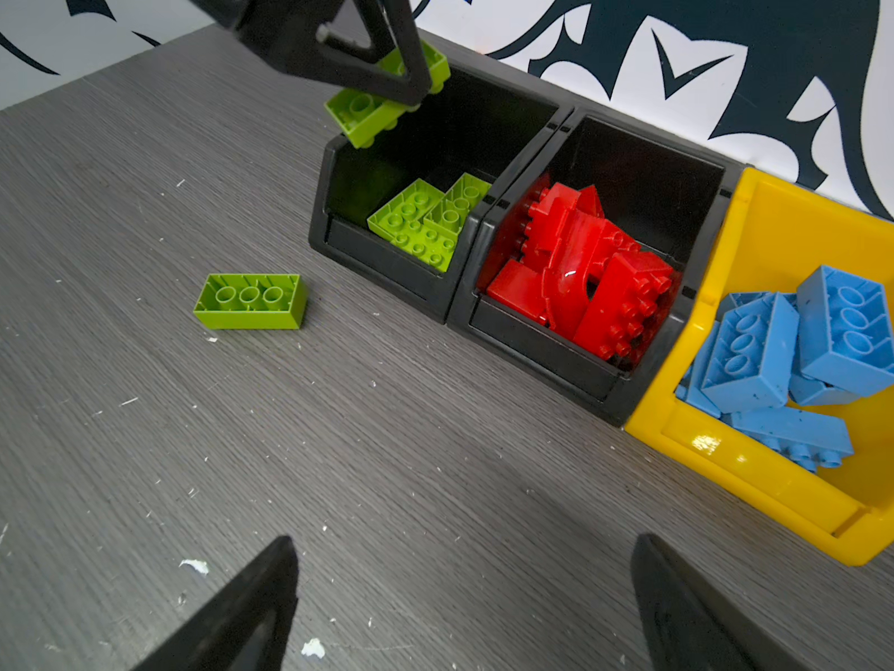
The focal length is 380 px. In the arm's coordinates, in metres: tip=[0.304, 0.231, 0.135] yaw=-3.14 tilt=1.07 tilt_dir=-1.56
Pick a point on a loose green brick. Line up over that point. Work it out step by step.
Loose green brick: at (248, 303)
Spot straight below the gripper: (476, 586)
Error right in the image ≈ -0.159 m
Error up in the image ≈ 0.150 m
Image right, in the arm's axes = (cos(yaw), sin(yaw)) = (cos(-3.14), sin(-3.14)) = (-1.000, -0.002)
Image up, in the arm's axes = (-sin(yaw), cos(yaw)) = (0.002, -1.000)
Move = error right × image right + error up × image up = -0.159 × (-1.000, -0.002) + 0.150 × (0.002, -1.000) = (0.159, -0.150) m
Goal = tip + move = (0.304, 0.231) + (0.159, -0.150) = (0.463, 0.081) m
Length of the move = √(0.159² + (-0.150)²) = 0.219 m
Lined up already (within 0.02 m)? 0.219 ≥ 0.02, so no
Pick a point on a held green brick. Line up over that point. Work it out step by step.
Held green brick: at (365, 117)
Spot straight below the gripper: (476, 586)
Error right in the image ≈ -0.066 m
Error up in the image ≈ 0.201 m
Image right, in the arm's axes = (cos(yaw), sin(yaw)) = (cos(-3.14), sin(-3.14)) = (-1.000, -0.002)
Image up, in the arm's axes = (-sin(yaw), cos(yaw)) = (0.002, -1.000)
Move = error right × image right + error up × image up = -0.066 × (-1.000, -0.002) + 0.201 × (0.002, -1.000) = (0.066, -0.201) m
Goal = tip + move = (0.304, 0.231) + (0.066, -0.201) = (0.370, 0.030) m
Length of the move = √(0.066² + (-0.201)²) = 0.212 m
Lined up already (within 0.02 m)? 0.212 ≥ 0.02, so no
